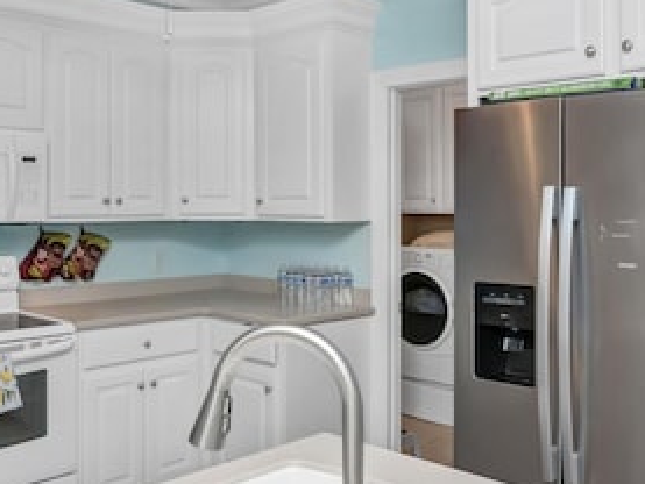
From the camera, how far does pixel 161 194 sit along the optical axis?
3.79m

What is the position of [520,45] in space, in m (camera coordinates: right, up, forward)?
(0.64, 0.65, 2.60)

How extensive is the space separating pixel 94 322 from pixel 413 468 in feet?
6.62

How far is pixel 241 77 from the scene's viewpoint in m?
3.83

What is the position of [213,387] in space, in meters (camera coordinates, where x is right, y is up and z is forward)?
(-0.14, -0.18, 0.95)

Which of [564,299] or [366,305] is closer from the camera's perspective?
[564,299]

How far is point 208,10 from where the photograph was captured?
4264mm

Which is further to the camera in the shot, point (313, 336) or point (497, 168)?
point (497, 168)

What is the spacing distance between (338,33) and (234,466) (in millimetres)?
2506

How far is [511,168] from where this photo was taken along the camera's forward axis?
2.35m

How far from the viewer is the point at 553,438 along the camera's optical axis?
7.35 feet

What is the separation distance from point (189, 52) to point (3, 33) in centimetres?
93

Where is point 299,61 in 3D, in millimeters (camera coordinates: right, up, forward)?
(-114, 841, 3648)

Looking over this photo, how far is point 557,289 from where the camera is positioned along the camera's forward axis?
2.23 meters

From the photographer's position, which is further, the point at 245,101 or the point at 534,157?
the point at 245,101

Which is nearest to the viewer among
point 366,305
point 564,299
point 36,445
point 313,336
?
point 313,336

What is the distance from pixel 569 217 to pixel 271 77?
195 cm

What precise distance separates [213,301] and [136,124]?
96 cm

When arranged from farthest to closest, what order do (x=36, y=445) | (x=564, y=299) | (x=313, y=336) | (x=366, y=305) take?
1. (x=366, y=305)
2. (x=36, y=445)
3. (x=564, y=299)
4. (x=313, y=336)

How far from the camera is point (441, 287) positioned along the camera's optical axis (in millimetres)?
4508

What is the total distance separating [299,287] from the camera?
12.9ft

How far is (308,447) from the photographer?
1.66 m

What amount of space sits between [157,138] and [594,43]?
2.10 meters
